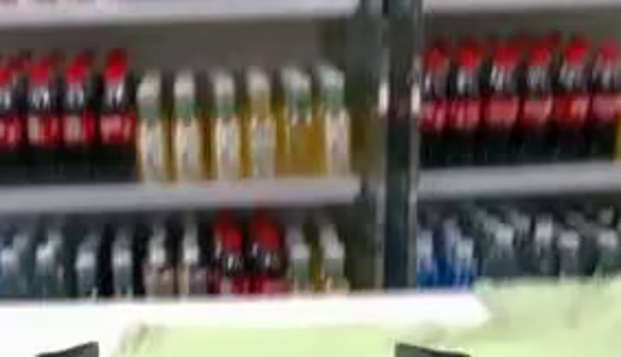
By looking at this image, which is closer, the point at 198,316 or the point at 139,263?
the point at 198,316

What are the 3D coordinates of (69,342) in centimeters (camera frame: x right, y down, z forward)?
(-21.7, 14.7, 62.3)

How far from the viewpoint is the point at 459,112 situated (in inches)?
57.43

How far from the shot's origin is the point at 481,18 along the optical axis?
170.6cm

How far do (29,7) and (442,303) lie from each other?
94.4 cm

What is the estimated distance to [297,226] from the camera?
159.8cm

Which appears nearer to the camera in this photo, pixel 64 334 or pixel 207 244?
pixel 64 334

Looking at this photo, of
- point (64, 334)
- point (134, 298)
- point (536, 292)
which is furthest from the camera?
point (134, 298)

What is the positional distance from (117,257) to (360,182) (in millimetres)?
505

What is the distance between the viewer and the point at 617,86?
1.51 m

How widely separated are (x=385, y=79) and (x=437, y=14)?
0.42 metres

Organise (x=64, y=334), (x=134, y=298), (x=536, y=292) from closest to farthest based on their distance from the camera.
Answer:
(x=64, y=334) < (x=536, y=292) < (x=134, y=298)

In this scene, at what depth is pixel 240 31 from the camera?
165.5cm

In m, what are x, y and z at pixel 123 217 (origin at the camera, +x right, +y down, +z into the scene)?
(-0.430, 0.090, 1.614)

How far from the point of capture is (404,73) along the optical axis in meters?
1.32

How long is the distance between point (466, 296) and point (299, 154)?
0.73 meters

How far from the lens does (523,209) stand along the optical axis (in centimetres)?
169.7

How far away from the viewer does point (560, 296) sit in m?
0.75

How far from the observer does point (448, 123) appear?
4.794ft

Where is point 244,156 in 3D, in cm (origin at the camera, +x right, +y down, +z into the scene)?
(-13.4, -4.2, 141.1)

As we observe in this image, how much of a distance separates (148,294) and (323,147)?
1.494 feet

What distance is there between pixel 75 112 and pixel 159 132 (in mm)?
164

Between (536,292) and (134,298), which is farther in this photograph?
(134,298)
